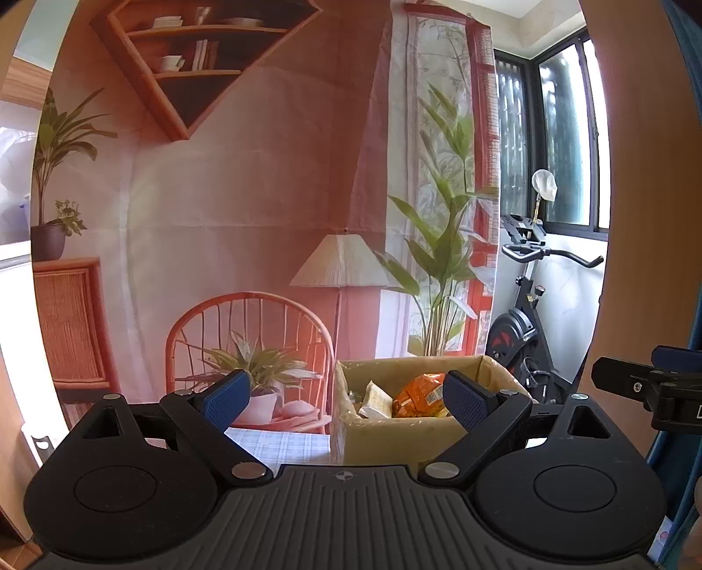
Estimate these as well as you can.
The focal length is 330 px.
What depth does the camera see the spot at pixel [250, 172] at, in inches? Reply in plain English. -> Relative to the camera, the spot at pixel [250, 172] sits at a depth of 24.9 in.
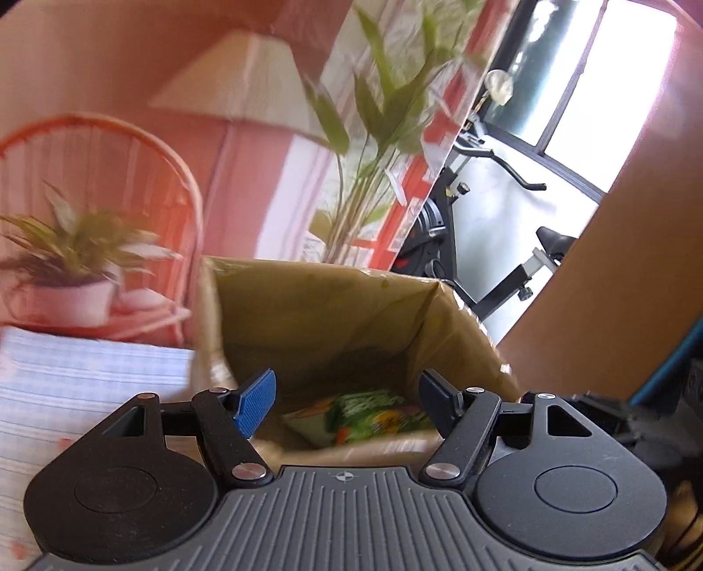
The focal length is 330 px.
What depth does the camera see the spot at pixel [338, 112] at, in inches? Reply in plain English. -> Relative to the camera, the spot at pixel [338, 112] sits at a depth of 18.5 in.
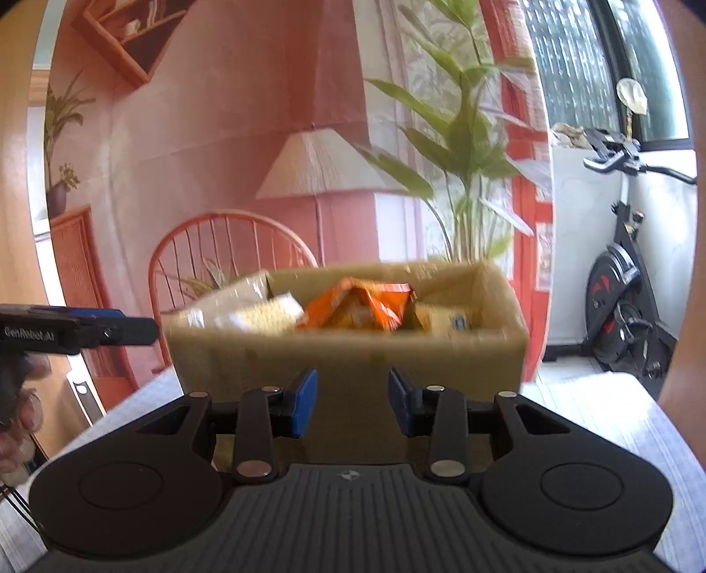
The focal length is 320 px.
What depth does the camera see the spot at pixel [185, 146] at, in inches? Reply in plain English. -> Relative to the camera, the spot at pixel [185, 146] sits at a depth of 22.2 in.
